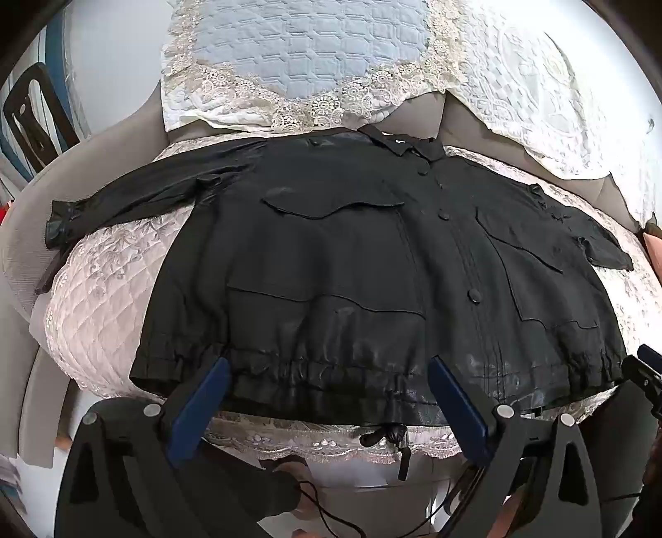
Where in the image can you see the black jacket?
(331, 257)

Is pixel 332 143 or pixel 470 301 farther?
pixel 332 143

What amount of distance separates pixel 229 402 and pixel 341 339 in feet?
0.298

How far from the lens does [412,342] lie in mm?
183

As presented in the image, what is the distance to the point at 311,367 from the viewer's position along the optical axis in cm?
16.5

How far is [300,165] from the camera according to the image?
0.346m

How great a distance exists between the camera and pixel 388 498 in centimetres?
43.6

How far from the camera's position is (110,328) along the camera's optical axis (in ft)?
0.582

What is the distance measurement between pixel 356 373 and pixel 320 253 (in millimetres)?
108

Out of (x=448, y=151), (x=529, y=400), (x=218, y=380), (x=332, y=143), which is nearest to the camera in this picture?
(x=218, y=380)

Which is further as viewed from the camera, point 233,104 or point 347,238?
point 233,104

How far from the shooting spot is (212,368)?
0.091 m

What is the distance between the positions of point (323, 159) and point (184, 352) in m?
0.328

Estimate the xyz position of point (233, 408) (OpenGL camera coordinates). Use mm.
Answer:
(-65, -86, -153)

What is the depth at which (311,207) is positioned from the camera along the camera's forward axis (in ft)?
0.903

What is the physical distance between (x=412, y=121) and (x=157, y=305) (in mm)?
631

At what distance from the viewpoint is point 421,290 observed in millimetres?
216

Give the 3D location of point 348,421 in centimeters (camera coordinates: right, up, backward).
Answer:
(1.4, -9.3, -15.5)
